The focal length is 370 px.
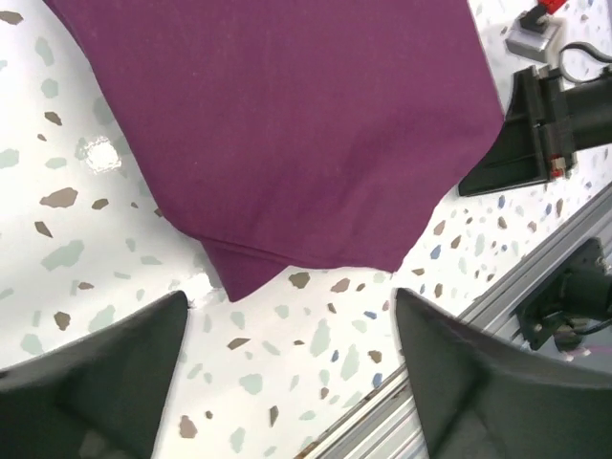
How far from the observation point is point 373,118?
289 millimetres

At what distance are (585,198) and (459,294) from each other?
28.8 centimetres

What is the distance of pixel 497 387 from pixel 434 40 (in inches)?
11.73

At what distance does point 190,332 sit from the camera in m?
0.283

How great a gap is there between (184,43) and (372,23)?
14.1 cm

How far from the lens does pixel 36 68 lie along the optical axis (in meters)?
0.227

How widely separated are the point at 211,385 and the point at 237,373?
0.072 feet

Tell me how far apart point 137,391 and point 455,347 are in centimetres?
8.5

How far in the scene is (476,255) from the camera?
435 millimetres

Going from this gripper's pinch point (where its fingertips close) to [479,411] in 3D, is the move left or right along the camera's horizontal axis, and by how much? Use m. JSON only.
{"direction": "right", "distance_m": 0.043}

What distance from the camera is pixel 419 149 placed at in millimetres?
311

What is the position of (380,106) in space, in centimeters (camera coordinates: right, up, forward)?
(5.3, 9.8, 28.9)

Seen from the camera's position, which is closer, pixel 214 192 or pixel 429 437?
pixel 429 437

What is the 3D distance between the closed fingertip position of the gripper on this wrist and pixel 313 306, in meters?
0.190

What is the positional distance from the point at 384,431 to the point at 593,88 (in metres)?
0.374

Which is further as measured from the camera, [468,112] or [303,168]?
[468,112]

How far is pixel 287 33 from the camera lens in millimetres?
246

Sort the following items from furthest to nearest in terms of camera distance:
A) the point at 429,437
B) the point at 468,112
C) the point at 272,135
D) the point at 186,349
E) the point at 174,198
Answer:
the point at 468,112, the point at 186,349, the point at 272,135, the point at 174,198, the point at 429,437

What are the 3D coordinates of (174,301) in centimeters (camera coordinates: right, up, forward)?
(-4.9, -2.5, 13.2)

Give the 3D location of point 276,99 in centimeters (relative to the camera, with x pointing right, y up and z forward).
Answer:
(-2.3, 8.8, 24.7)

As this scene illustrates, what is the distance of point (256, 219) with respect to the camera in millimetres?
254

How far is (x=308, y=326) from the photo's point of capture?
333mm

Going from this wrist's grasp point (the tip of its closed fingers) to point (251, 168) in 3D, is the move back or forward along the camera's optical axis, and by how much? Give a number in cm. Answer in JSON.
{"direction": "forward", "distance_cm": 9.5}

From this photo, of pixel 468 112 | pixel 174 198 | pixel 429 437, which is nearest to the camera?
pixel 429 437

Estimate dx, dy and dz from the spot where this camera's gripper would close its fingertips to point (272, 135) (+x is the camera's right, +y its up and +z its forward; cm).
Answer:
(-1.8, 8.9, 9.9)

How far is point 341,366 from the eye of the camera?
1.160ft

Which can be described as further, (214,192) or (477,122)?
(477,122)
